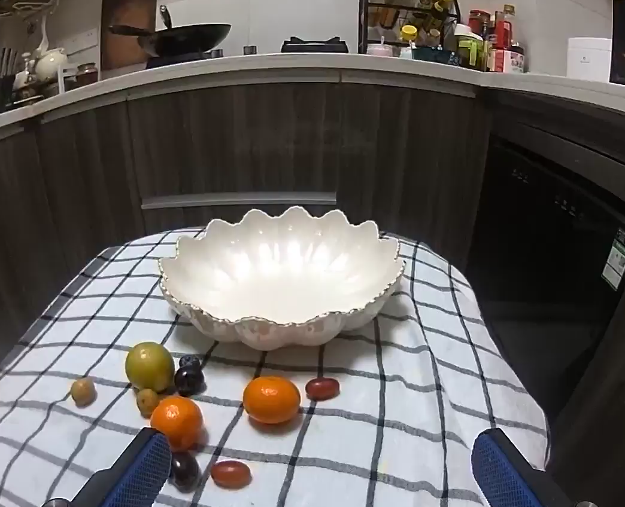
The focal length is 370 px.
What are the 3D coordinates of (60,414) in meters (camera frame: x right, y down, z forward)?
(-0.245, 0.141, 0.268)

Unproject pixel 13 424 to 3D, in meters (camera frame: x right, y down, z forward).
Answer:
(-0.302, 0.150, 0.247)

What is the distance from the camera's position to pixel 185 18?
1239mm

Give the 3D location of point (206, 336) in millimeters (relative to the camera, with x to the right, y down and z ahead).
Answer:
(-117, 88, 384)

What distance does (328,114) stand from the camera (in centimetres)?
91.2

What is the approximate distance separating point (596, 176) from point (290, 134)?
2.363 ft

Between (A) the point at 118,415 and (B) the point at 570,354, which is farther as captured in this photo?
(B) the point at 570,354

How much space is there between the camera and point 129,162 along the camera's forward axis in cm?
97.0

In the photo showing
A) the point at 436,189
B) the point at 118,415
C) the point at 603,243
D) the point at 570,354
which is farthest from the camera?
the point at 436,189

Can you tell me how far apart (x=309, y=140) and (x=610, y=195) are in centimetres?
71.8

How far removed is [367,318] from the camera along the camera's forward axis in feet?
1.159

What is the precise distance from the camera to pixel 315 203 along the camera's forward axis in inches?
40.07

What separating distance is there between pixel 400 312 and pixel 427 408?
14.4 cm

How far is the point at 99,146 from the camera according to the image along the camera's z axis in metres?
0.944

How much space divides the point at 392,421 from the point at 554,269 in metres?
0.508

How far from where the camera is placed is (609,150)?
16.10 inches

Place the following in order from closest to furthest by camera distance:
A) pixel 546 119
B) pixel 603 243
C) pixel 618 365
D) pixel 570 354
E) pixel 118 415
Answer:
pixel 118 415, pixel 618 365, pixel 603 243, pixel 570 354, pixel 546 119

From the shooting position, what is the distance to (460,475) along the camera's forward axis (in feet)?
0.687

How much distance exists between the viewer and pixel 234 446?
25.6 cm

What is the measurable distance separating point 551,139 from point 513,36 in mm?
500

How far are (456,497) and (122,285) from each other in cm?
48.4

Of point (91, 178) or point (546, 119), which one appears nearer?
point (546, 119)

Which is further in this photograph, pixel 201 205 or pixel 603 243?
pixel 201 205
